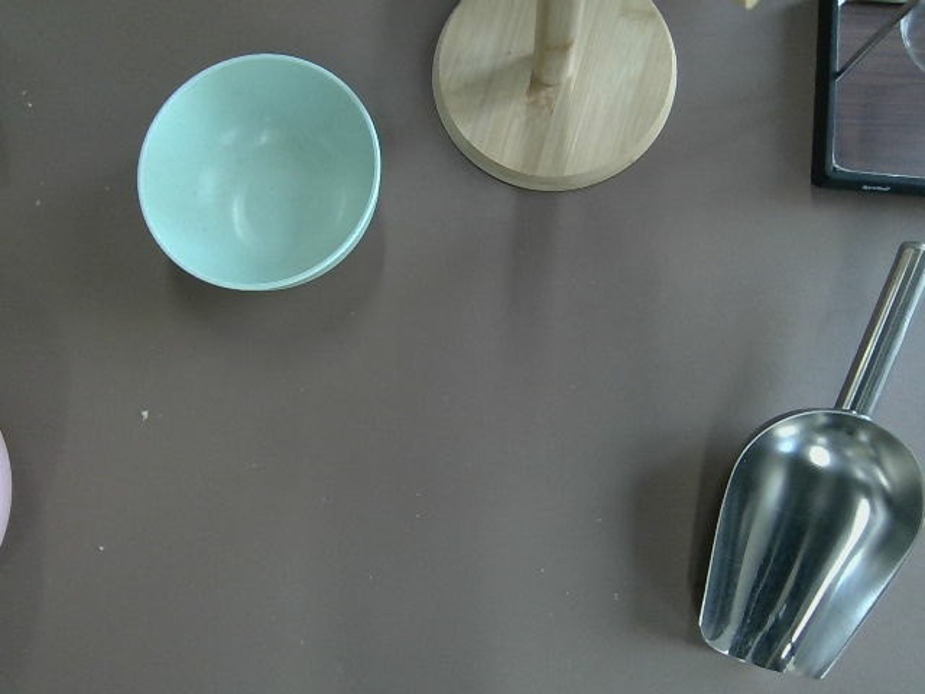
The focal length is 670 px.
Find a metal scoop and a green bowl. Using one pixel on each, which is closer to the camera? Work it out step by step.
Metal scoop: pixel (820, 513), depth ≈ 35.3 cm
Green bowl: pixel (257, 162), depth ≈ 41.0 cm
Compare the depths: 35.3 < 41.0
Answer: metal scoop
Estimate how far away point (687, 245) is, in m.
0.40
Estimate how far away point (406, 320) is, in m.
0.41
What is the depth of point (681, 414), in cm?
38.9
